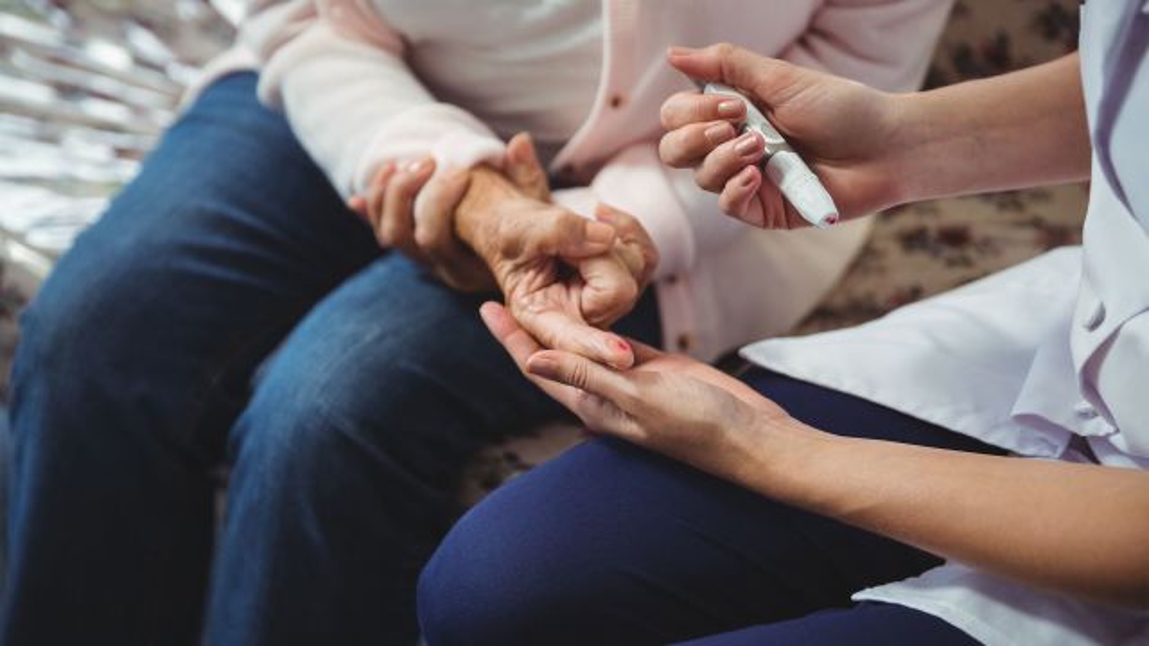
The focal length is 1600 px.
Planning a pinch grasp on the lancing device: how wide is it?
Answer:
about 1.9cm
Tell me the distance from the viewpoint to the lancing device.
Answer:
about 83.8cm
In the real world, how long is the lancing device?
Answer:
about 9.2cm
